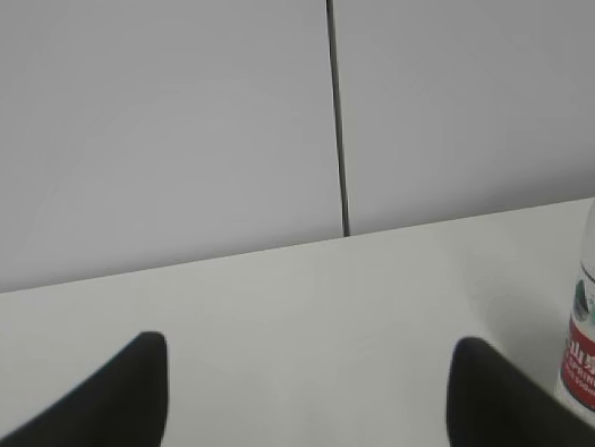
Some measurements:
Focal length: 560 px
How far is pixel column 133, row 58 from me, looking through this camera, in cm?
It's about 48.7 cm away.
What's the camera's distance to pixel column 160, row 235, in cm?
57.8 cm.
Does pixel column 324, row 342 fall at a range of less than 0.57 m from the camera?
Yes
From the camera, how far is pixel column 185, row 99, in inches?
Looks like 20.1 in.
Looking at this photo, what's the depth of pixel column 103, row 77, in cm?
The depth is 49.2 cm.
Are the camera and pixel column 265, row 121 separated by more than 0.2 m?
Yes
